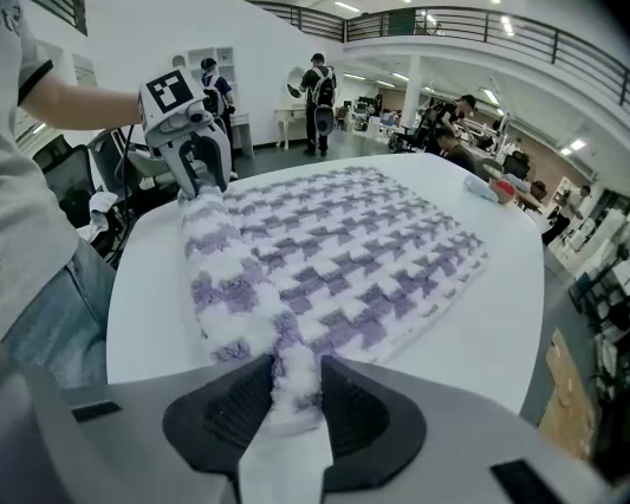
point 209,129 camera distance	225mm.
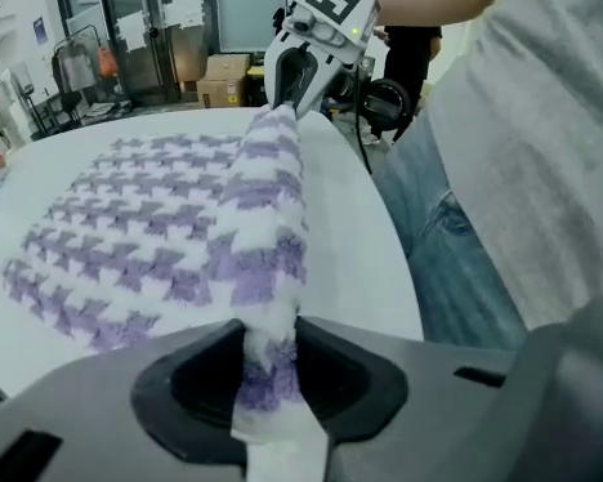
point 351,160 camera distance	294mm.
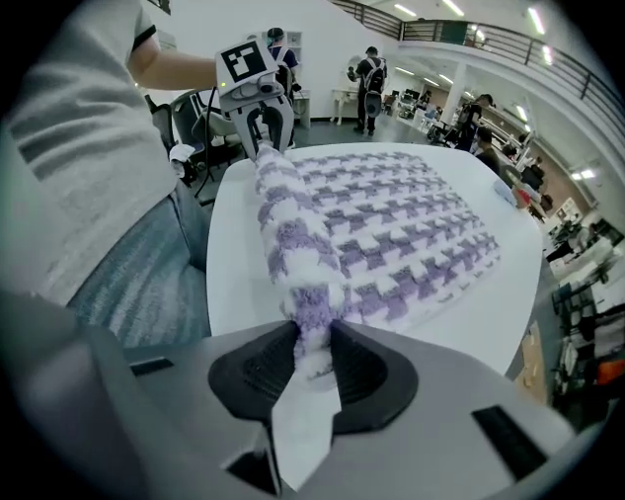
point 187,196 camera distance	213mm.
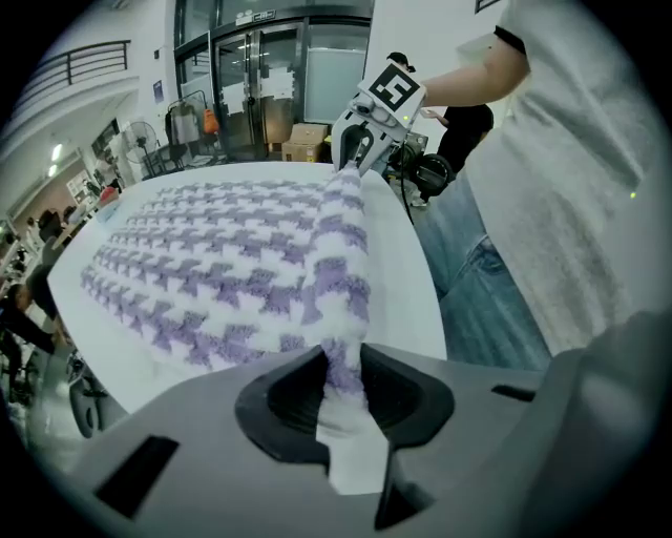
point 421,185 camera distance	1832mm.
